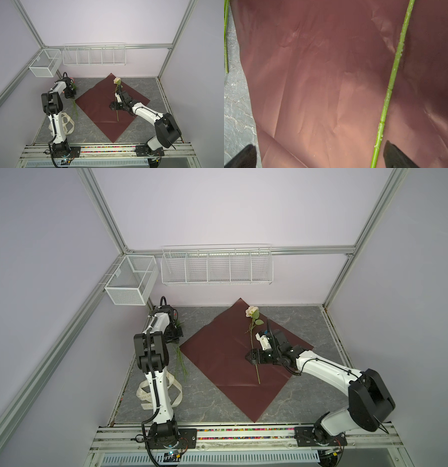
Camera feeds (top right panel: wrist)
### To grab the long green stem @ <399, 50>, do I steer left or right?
Going by the photo, right.

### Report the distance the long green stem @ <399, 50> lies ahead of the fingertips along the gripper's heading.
Estimated 9.8 centimeters.

